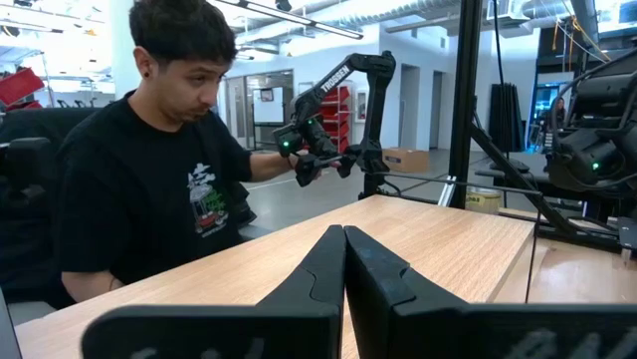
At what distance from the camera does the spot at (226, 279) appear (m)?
Around 0.239 metres

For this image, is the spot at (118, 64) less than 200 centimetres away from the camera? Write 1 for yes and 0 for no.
0

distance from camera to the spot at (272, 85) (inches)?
Around 188.2 inches

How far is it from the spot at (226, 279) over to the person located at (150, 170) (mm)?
Around 404 millimetres

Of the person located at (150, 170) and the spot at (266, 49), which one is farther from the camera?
The spot at (266, 49)

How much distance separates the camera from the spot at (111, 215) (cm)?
Around 52.5 centimetres

